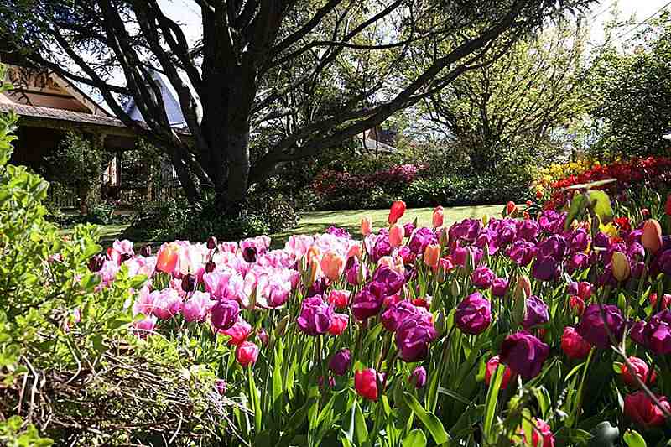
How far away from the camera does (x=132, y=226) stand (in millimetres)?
12414

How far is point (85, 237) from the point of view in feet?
3.62

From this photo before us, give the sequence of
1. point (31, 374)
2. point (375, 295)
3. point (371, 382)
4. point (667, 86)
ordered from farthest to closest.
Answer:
point (667, 86), point (375, 295), point (371, 382), point (31, 374)

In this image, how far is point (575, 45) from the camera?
81.3 feet

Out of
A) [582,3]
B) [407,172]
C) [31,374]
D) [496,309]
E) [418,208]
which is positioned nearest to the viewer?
[31,374]

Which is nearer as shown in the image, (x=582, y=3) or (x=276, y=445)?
(x=276, y=445)

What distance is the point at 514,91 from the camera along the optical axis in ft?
78.5

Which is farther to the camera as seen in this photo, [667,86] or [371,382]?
[667,86]

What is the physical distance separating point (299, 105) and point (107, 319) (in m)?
17.0

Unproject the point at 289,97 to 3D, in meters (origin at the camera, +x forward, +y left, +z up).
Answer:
(19.55, 1.51, 4.16)

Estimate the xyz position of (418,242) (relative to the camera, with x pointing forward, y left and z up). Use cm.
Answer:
(241, -34, -8)

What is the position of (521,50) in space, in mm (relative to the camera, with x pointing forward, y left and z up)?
(23203, -7288, 6778)

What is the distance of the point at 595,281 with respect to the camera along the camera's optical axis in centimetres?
189

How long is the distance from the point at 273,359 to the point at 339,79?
24769 mm

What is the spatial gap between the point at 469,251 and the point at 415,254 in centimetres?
34

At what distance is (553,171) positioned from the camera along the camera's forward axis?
11.0 metres

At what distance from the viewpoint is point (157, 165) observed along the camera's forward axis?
65.8 feet

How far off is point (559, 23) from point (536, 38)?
44 cm

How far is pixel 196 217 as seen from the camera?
11492 mm

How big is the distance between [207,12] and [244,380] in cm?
1044

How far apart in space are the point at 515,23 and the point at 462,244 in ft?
24.3

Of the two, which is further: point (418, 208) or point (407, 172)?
point (407, 172)

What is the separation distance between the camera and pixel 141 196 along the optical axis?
20031 millimetres
